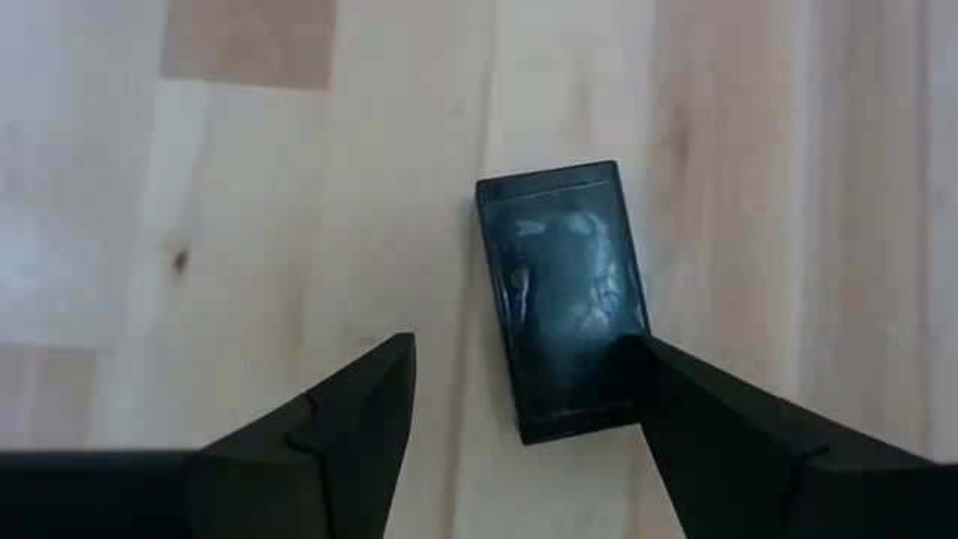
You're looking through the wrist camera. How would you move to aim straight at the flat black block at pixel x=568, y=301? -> 0.8 cm to the right and 1.4 cm up
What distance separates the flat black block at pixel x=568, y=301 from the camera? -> 10.2 cm
